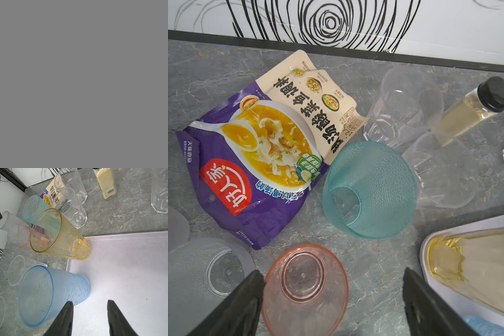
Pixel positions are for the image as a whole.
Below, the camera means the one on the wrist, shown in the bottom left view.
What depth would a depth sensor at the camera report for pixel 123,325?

6.0 centimetres.

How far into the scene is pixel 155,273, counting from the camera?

19.0 centimetres.

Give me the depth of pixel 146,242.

21.2 centimetres.

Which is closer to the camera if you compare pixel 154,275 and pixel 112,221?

Pixel 154,275.

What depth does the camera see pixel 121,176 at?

29.1 centimetres.

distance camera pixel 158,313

17.5 centimetres.

